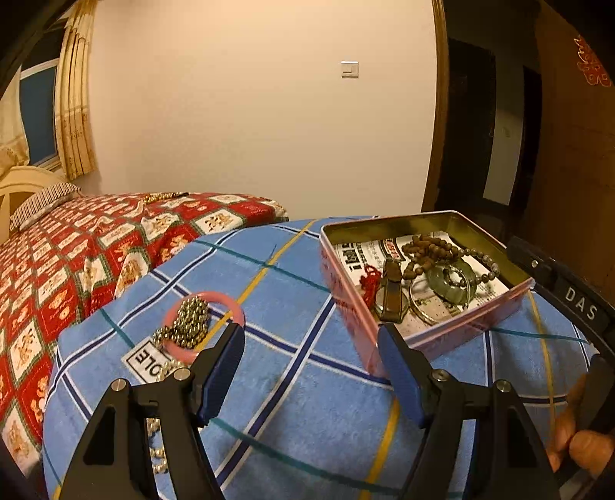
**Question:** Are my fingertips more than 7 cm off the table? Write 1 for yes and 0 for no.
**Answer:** 0

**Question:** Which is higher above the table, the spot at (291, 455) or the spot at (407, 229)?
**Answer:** the spot at (407, 229)

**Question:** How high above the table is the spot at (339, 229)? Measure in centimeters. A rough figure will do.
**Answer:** about 4 cm

